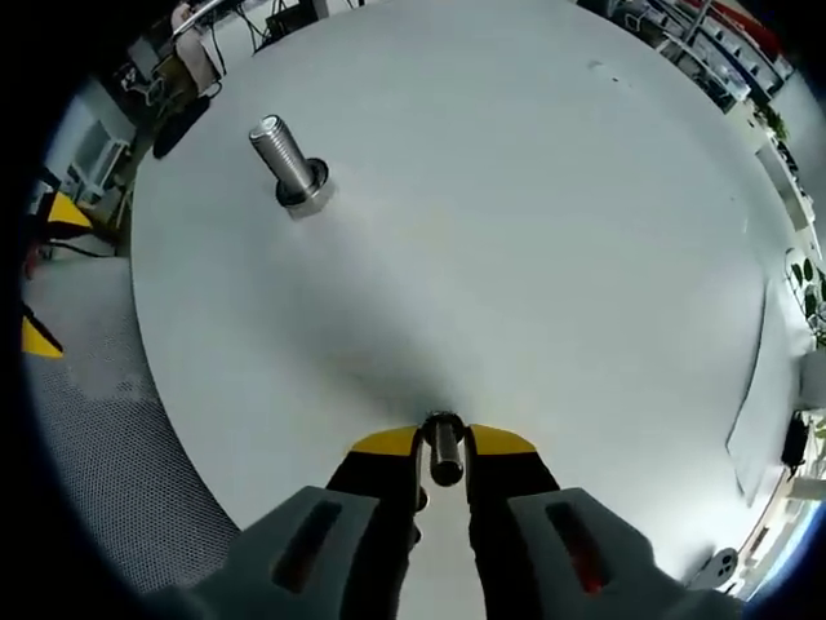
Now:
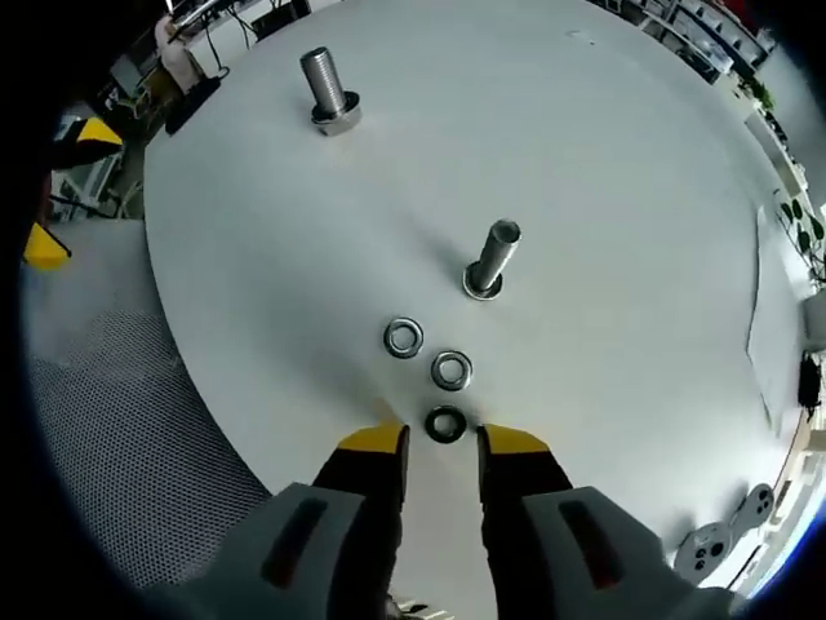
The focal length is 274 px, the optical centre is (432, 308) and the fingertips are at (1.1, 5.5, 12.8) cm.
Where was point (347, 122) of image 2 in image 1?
[316, 203]
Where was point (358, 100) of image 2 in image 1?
[327, 173]
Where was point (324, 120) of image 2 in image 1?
[289, 205]
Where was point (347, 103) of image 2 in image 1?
[315, 180]
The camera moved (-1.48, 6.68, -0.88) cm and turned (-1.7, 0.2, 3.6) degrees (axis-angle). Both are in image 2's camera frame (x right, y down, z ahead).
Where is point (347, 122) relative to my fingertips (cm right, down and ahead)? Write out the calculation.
In image 1: (316, 203)
Lens distortion: too large to triangulate
Depth ~ 15.0 cm
Right of the camera ~ -5.8 cm
Down from the camera ~ -12.9 cm
From the fingertips = (right, down, depth) - fingertips = (-5.8, -12.9, 15.0) - (1.1, 5.5, 12.8) = (-6.9, -18.4, 2.2) cm
Between the fingers? no
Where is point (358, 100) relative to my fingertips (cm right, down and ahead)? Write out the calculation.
In image 1: (327, 173)
Lens distortion: too large to triangulate
Depth ~ 14.3 cm
Right of the camera ~ -5.1 cm
Down from the camera ~ -14.4 cm
From the fingertips = (right, down, depth) - fingertips = (-5.1, -14.4, 14.3) - (1.1, 5.5, 12.8) = (-6.2, -19.9, 1.5) cm
Between the fingers? no
